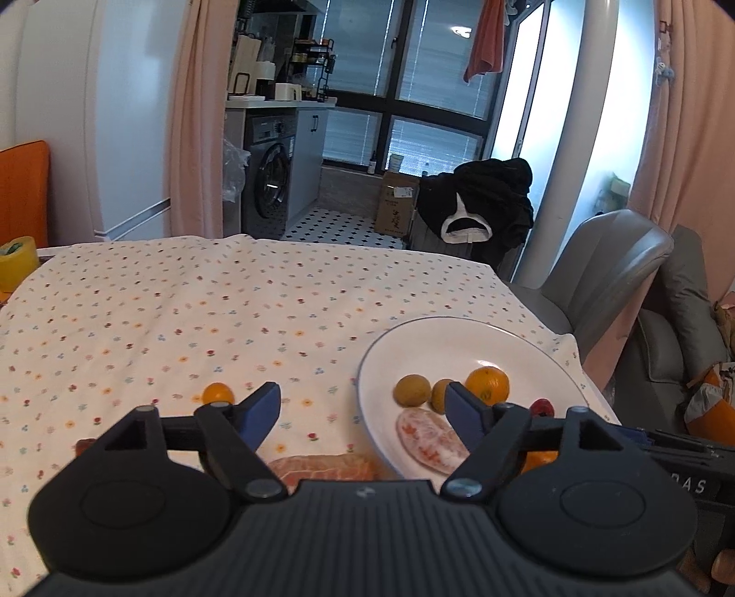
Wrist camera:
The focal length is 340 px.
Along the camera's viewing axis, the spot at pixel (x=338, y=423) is 9.8 inches out.
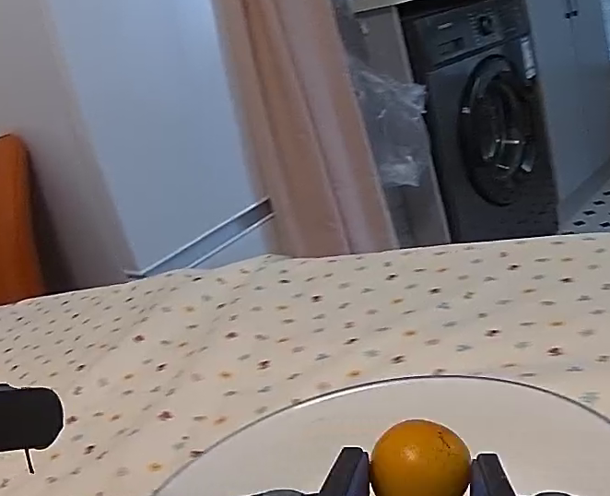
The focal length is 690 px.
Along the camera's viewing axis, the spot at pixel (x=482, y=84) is 71.3 inches out.
